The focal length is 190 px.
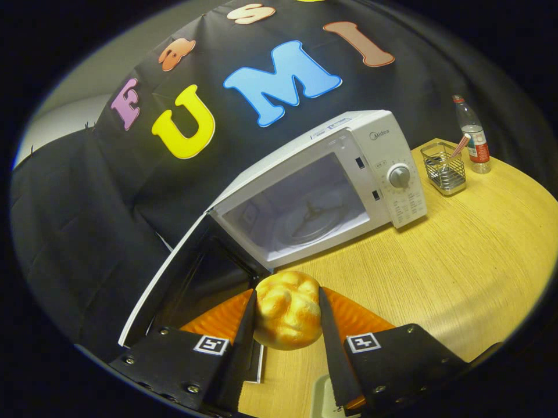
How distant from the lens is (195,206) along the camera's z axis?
81.5cm

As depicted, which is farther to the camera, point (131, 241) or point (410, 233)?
point (131, 241)

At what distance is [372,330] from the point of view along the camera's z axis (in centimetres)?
6.9

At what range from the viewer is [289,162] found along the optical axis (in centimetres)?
29.7

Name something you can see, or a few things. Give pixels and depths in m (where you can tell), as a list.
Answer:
- tabletop (452, 256)
- glass turntable (314, 223)
- door (183, 284): 0.217 m
- plastic bottle (474, 136)
- microwave (318, 191): 0.548 m
- wire basket (444, 169)

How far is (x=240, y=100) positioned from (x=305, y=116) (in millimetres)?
247

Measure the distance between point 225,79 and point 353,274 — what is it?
0.806 metres

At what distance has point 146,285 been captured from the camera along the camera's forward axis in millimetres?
684

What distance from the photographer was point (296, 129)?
0.607 meters

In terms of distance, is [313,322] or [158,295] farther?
[158,295]

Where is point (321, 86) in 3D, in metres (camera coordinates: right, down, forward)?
(0.133, -0.476, 0.499)

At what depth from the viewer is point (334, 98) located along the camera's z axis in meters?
0.518

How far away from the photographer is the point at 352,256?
34.9 cm

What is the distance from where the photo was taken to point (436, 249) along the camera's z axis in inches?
8.97

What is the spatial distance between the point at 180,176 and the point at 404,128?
0.919 m

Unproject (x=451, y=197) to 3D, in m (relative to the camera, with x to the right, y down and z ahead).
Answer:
(0.364, -0.035, 0.278)

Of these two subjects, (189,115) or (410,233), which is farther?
(189,115)

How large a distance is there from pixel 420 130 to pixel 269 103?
0.551 meters
